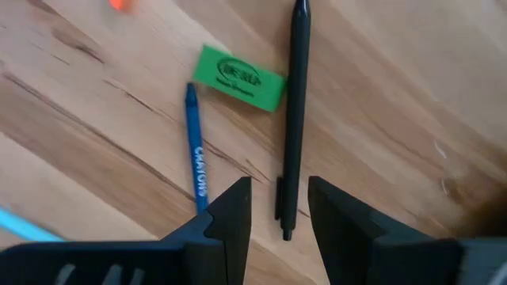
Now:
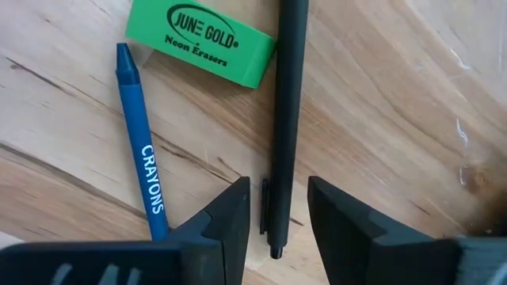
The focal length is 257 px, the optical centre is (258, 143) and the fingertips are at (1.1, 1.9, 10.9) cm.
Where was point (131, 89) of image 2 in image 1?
[194, 111]
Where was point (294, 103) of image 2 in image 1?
[298, 120]
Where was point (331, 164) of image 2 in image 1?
[331, 169]
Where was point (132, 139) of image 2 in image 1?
[190, 143]
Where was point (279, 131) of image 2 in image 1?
[289, 142]
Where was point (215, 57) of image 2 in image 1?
[246, 91]
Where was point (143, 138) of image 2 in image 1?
[198, 142]
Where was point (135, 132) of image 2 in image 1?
[192, 138]
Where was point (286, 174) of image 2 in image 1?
[294, 173]
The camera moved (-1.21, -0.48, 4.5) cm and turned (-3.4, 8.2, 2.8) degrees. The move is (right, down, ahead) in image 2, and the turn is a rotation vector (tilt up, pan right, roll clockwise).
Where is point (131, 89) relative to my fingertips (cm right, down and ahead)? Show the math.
Same point in image 1: (194, 111)
Lens distortion: small
With the camera's turn undone = (194, 111) rotated by (3.4, -8.2, -2.8) degrees = (150, 98)
Parallax in x = 150 - 131 = 19 px
Pixels from centre = 150 - 258 = -108 px
Depth = (focal length * move right - pixels from centre * move ahead) / parallax = (257 * (-1.21) - (-108) * 4.5) / 19 = (-310.97 - (-486)) / 19 = 175.03 / 19 = 9.2 cm
Right of the camera = (x - centre x) * depth / focal length = (131 - 258) * 9.2 / 257 = -4.5 cm
Down from the camera = (y - centre y) * depth / focal length = (89 - 143) * 9.2 / 257 = -1.9 cm
From the fingertips = (right, down, depth) - fingertips = (-4.5, -1.9, 9.2) - (1.1, 1.9, 10.9) = (-5.6, -3.8, -1.7) cm
Would closing now pinch that exact spot? no
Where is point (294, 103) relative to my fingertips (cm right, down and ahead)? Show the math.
Same point in image 1: (298, 120)
Lens distortion: small
With the camera's turn undone = (298, 120) rotated by (3.4, -8.2, -2.8) degrees = (260, 104)
Parallax in x = 260 - 294 = -34 px
Pixels from centre = 260 - 258 = 2 px
Depth = (focal length * move right - pixels from centre * move ahead) / parallax = (257 * (-1.21) - 2 * 4.5) / (-34) = (-310.97 - 9) / (-34) = -319.97 / (-34) = 9.4 cm
Right of the camera = (x - centre x) * depth / focal length = (294 - 258) * 9.4 / 257 = 1.3 cm
Down from the camera = (y - centre y) * depth / focal length = (103 - 143) * 9.4 / 257 = -1.5 cm
From the fingertips = (right, down, depth) - fingertips = (1.3, -1.5, 9.4) - (1.1, 1.9, 10.9) = (0.2, -3.4, -1.5) cm
Would closing now pinch that exact spot? no
